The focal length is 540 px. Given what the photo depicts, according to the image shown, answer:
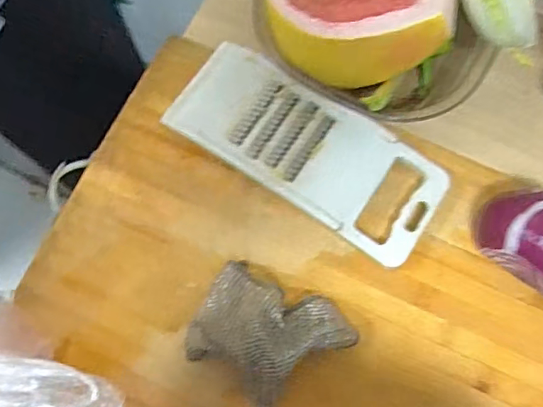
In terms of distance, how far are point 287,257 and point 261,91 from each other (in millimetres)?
155

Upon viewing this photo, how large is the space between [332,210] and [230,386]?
173 millimetres

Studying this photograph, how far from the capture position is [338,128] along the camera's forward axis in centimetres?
49.2

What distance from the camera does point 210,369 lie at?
45.9cm

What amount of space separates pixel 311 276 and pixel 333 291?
23 millimetres

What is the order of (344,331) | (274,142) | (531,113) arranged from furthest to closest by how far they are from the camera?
(531,113)
(274,142)
(344,331)

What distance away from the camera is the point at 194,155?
0.511 m

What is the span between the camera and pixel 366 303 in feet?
1.550

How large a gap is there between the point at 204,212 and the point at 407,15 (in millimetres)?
243

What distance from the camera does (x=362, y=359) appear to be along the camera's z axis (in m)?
0.463

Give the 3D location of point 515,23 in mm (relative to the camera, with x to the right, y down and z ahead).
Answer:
(196, -145, 427)

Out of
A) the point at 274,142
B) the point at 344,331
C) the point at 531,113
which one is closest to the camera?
the point at 344,331

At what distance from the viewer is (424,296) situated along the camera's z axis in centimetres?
47.3

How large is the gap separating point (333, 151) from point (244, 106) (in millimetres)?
93

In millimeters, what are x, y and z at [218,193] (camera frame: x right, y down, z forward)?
(-48, -9, 503)

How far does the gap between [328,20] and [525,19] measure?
0.525 ft

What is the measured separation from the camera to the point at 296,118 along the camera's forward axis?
493 millimetres

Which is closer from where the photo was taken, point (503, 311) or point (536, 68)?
point (503, 311)

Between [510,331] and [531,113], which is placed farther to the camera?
[531,113]

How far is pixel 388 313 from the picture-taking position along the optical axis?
471 millimetres

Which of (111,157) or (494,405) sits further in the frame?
(111,157)

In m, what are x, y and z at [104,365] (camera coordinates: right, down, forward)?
(-0.140, 0.137, 0.463)

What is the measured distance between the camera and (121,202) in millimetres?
501
